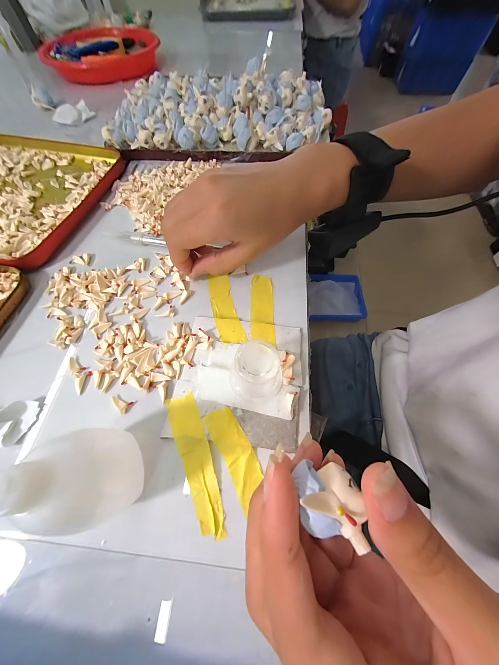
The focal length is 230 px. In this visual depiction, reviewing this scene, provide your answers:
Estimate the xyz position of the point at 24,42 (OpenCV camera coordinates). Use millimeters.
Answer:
(-482, -623, 475)

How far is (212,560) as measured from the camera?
128mm

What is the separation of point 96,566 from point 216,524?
0.068 meters

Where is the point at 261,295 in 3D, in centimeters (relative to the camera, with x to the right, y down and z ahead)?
(1.1, -3.4, 20.5)

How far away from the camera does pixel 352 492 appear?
0.078 meters

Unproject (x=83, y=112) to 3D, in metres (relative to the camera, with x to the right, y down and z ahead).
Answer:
(-0.262, -0.347, 0.351)

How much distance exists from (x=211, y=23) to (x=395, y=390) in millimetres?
1015

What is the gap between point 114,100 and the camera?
422 millimetres

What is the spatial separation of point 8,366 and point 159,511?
16.5cm

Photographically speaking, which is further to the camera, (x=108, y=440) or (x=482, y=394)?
(x=482, y=394)

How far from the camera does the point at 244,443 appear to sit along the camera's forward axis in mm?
150

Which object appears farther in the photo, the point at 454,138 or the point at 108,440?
the point at 454,138

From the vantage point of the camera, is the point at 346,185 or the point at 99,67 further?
the point at 99,67

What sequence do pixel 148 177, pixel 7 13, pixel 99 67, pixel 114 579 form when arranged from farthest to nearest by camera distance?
pixel 7 13 → pixel 99 67 → pixel 148 177 → pixel 114 579

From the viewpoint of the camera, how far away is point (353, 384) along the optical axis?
1.077 ft

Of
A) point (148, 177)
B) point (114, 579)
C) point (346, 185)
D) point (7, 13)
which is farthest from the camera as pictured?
point (7, 13)

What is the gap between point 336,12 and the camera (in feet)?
2.450

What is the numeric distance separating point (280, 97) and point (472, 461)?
45.7 cm

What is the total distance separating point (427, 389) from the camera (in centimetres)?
21.7

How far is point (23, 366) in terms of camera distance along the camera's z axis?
181 millimetres

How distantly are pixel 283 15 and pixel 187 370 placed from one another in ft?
3.193

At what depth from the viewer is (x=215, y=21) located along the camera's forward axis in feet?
1.969

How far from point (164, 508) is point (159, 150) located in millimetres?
384
